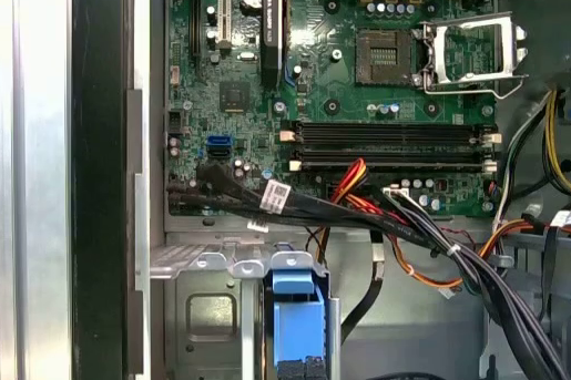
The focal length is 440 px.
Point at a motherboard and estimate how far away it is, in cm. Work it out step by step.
Location: (307, 45)
Opposite edges: (167, 75), (476, 75)
Apparent size = 476 - 167 = 309 px
True size ≈ 22.2 cm
Depth = focal length * true size / apparent size = 440 * 22.2 / 309 = 31.6 cm
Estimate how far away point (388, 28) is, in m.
0.32
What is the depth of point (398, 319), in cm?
34.4
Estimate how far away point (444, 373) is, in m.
0.35
